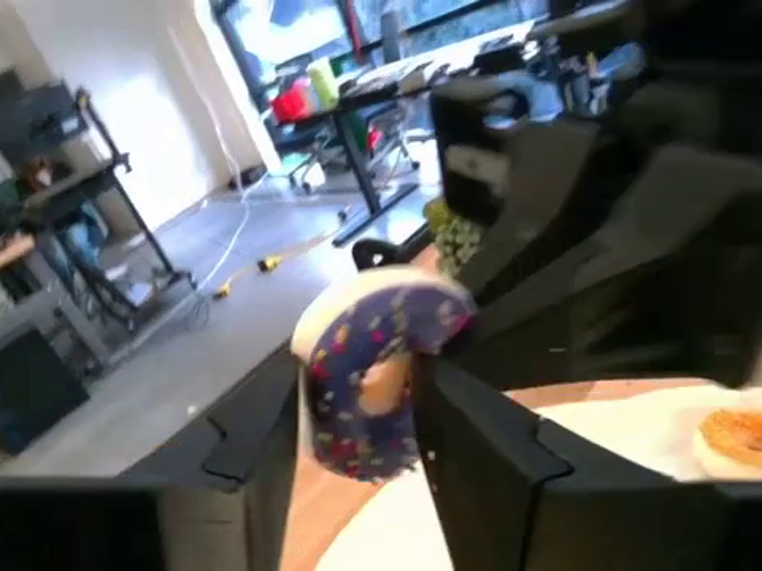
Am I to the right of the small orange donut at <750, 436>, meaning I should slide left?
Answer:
No
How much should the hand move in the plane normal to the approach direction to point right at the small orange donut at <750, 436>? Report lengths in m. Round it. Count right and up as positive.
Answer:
0.22, -0.11
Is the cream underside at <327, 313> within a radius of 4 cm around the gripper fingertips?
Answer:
Yes
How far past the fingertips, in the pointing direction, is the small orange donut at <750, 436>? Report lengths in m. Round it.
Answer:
0.13
